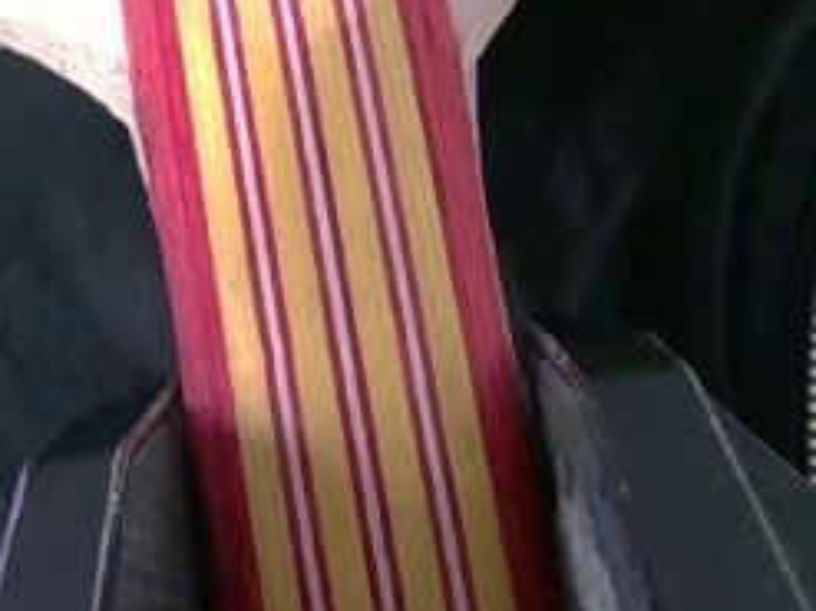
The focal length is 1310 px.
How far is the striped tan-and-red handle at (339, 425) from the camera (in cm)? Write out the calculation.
Physical span ≈ 2.2 cm
Opposite edges: (195, 446), (519, 399)
Span in the image = √((519 − 195)² + (446 − 399)²) = 327 px
Distance from the camera = focal length × physical span ÷ span in the image = 1310 × 2.2 ÷ 327 = 8.8 cm
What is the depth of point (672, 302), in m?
0.134
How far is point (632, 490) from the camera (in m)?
0.071
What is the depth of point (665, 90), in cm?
13.8
